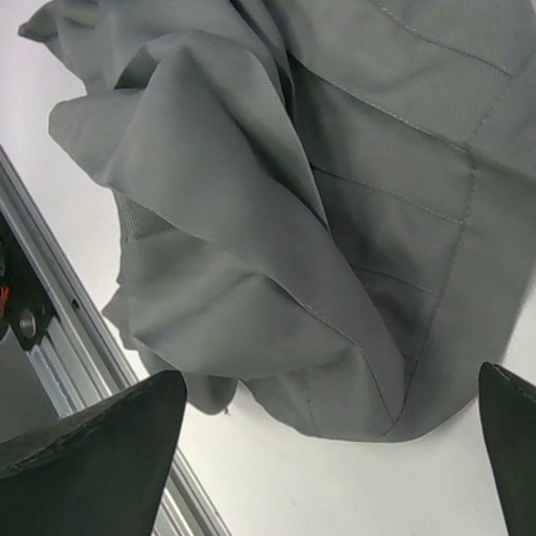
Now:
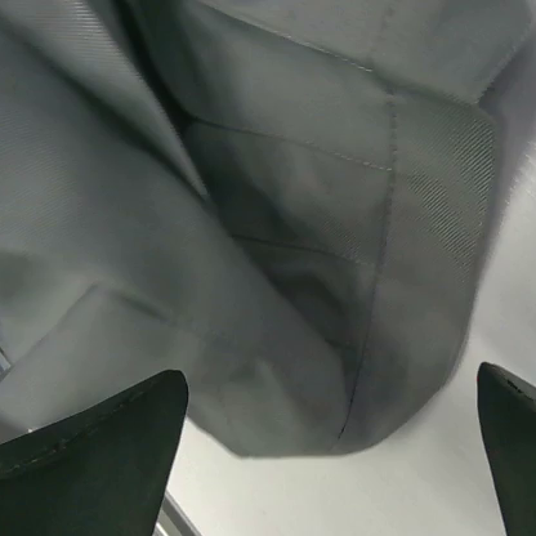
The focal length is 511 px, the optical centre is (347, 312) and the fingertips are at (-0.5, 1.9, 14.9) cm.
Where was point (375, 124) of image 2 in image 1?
[456, 189]
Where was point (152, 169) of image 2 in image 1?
[292, 198]
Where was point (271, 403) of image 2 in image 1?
[352, 386]
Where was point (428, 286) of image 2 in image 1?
[478, 314]
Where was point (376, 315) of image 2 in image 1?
[433, 332]
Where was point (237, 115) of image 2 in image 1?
[348, 169]
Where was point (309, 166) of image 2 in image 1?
[398, 213]
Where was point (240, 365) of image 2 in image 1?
[340, 349]
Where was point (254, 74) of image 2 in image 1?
[366, 141]
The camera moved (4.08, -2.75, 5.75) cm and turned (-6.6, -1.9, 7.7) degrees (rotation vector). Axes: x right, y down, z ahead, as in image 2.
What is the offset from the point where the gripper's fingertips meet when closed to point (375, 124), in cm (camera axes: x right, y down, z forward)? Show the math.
Same point in image 1: (456, 189)
Lens distortion: small
Corrected for the turn = (456, 189) rotated by (6.6, 1.9, -7.7) degrees = (456, 108)
Parallax in x = 456 - 375 = 81 px
Pixels from centre = 456 - 347 = 109 px
Depth = (focal length × move right - pixels from centre × move ahead) / parallax = (511 × 4.08 - 109 × 5.75) / 81 = (2084.88 - 626.75) / 81 = 1458.13 / 81 = 18.0 cm
Right of the camera = (x - centre x) × depth / focal length = (375 - 347) × 18.0 / 511 = 1.0 cm
Down from the camera = (y - centre y) × depth / focal length = (124 - 312) × 18.0 / 511 = -6.6 cm
Offset = (right, down, depth) - fingertips = (1.0, -6.6, 18.0) - (-0.5, 1.9, 14.9) = (1.5, -8.5, 3.1) cm
Would closing now pinch that exact spot? no
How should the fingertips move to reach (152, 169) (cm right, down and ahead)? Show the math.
Same point in image 1: (292, 198)
Lens distortion: small
Corrected for the turn = (292, 198) rotated by (6.6, 1.9, -7.7) degrees = (288, 143)
Parallax in x = 288 - 152 = 136 px
Pixels from centre = 288 - 347 = -59 px
Depth = (focal length × move right - pixels from centre × move ahead) / parallax = (511 × 4.08 - (-59) × 5.75) / 136 = (2084.88 - (-339.25)) / 136 = 2424.13 / 136 = 17.8 cm
Right of the camera = (x - centre x) × depth / focal length = (152 - 347) × 17.8 / 511 = -6.8 cm
Down from the camera = (y - centre y) × depth / focal length = (169 - 312) × 17.8 / 511 = -5.0 cm
Offset = (right, down, depth) - fingertips = (-6.8, -5.0, 17.8) - (-0.5, 1.9, 14.9) = (-6.3, -6.9, 2.9) cm
Would closing now pinch that exact spot? no
